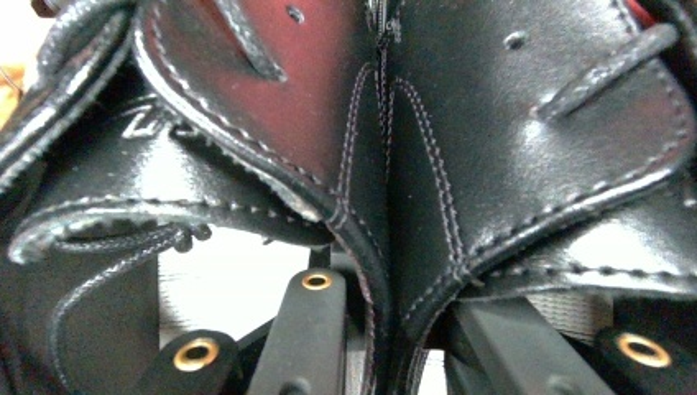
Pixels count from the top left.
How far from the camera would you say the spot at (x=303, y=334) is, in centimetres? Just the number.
5.9
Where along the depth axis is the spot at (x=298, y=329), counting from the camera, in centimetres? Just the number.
6.1
